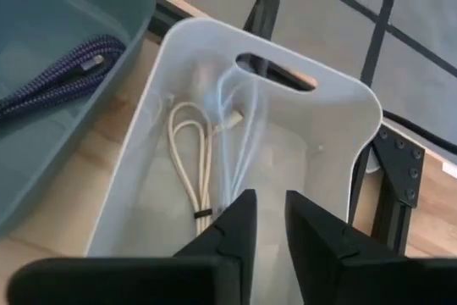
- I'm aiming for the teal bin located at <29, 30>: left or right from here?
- Left
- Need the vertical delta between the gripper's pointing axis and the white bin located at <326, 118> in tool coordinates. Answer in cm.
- 0.9 cm up
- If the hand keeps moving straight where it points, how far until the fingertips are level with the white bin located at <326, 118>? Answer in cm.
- About 10.4 cm
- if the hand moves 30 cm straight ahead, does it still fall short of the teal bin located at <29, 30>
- Nope
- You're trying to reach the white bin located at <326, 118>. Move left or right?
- Right
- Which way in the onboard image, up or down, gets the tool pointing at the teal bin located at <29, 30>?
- Up
